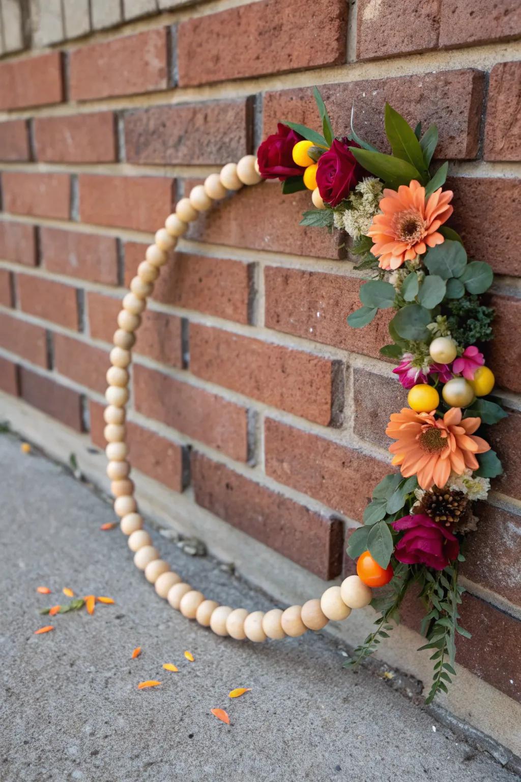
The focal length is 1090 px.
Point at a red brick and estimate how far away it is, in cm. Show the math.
Pixel: (403, 96)
Edge pixels: (264, 106), (480, 109)
Apparent span = √((480 − 264)² + (109 − 106)²) = 216 px
Physical span ≈ 15.7 cm
Depth = focal length × physical span / apparent span = 1090 × 15.7 / 216 = 79.2 cm
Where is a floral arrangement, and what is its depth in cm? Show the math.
Pixel: (422, 355)
Edge pixels: (389, 106), (445, 688)
Apparent span = √((445 − 389)² + (688 − 106)²) = 585 px
Physical span ≈ 41.6 cm
Depth = focal length × physical span / apparent span = 1090 × 41.6 / 585 = 77.5 cm
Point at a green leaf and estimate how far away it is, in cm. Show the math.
Pixel: (404, 140)
Edge pixels: (385, 104), (425, 178)
Apparent span = √((425 − 385)² + (178 − 104)²) = 84 px
Physical span ≈ 5.9 cm
Depth = focal length × physical span / apparent span = 1090 × 5.9 / 84 = 76.6 cm
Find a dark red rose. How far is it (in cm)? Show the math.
Pixel: (338, 172)
Edge pixels: (330, 205), (346, 136)
Apparent span = √((346 − 330)² + (205 − 136)²) = 71 px
Physical span ≈ 5.1 cm
Depth = focal length × physical span / apparent span = 1090 × 5.1 / 71 = 78.3 cm
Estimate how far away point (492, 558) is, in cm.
80.8
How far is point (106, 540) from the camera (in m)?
1.144
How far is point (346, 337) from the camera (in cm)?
88.4
